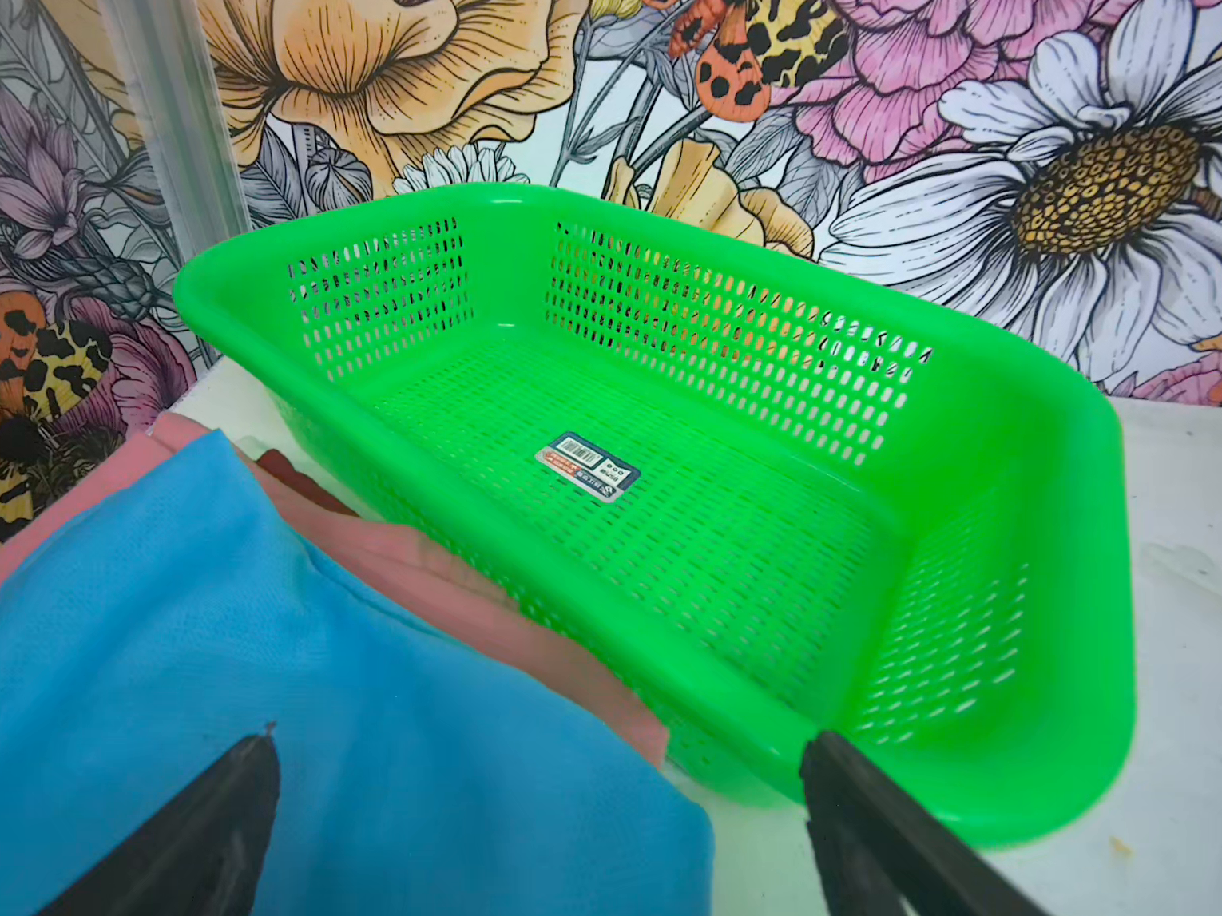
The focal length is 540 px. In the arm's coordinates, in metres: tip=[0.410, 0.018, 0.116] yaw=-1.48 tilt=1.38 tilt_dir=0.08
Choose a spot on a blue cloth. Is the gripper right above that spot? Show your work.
Blue cloth: at (148, 684)
Where the gripper would land: (534, 804)
Error right in the picture ≈ -0.088 m
Error up in the picture ≈ 0.025 m
Picture right, in the arm's axes = (cos(yaw), sin(yaw)) = (cos(-1.48), sin(-1.48)) = (0.091, -0.996)
Picture up, in the arm's axes = (-sin(yaw), cos(yaw)) = (0.996, 0.091)
Move = error right × picture right + error up × picture up = -0.088 × (0.091, -0.996) + 0.025 × (0.996, 0.091) = (0.017, 0.090) m
New position = tip + move = (0.410, 0.018) + (0.017, 0.090) = (0.427, 0.108) m
Length of the move = √(0.017² + 0.090²) = 0.092 m
Lined up (within 0.02 m)? 0.092 ≥ 0.02, so no
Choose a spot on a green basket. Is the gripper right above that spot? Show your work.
Green basket: at (857, 561)
Where the gripper would land: (534, 804)
Error right in the picture ≈ 0.167 m
Error up in the picture ≈ 0.140 m
Picture right, in the arm's axes = (cos(yaw), sin(yaw)) = (cos(-1.48), sin(-1.48)) = (0.091, -0.996)
Picture up, in the arm's axes = (-sin(yaw), cos(yaw)) = (0.996, 0.091)
Move = error right × picture right + error up × picture up = 0.167 × (0.091, -0.996) + 0.140 × (0.996, 0.091) = (0.155, -0.154) m
New position = tip + move = (0.410, 0.018) + (0.155, -0.154) = (0.565, -0.136) m
Length of the move = √(0.155² + (-0.154)²) = 0.218 m
Lined up (within 0.02 m)? 0.218 ≥ 0.02, so no
